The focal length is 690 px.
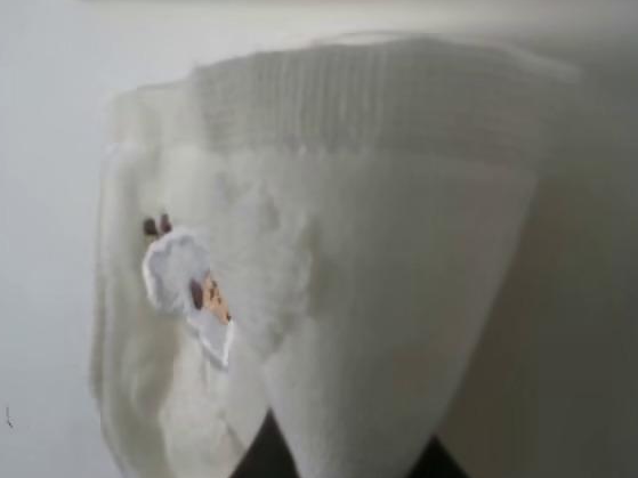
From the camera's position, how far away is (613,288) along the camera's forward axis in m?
0.137

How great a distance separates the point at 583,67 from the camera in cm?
13.8

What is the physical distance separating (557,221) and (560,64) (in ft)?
0.106

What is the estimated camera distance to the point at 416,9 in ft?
0.566

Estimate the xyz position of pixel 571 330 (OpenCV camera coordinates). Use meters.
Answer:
(0.053, 0.019, 0.145)

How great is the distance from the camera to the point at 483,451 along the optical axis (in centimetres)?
16.4

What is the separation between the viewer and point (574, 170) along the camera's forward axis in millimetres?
141

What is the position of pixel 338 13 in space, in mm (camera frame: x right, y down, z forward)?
(5, -63, 194)

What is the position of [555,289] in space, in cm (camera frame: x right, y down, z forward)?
(5.0, 1.1, 14.7)

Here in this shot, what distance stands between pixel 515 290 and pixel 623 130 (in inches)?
1.63

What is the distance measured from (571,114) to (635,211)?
2.4 centimetres

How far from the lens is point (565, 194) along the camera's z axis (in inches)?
5.65

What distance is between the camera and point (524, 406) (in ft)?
0.507

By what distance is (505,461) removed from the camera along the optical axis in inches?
6.30

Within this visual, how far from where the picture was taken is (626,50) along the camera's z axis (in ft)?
0.428

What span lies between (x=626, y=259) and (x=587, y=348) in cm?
2.1
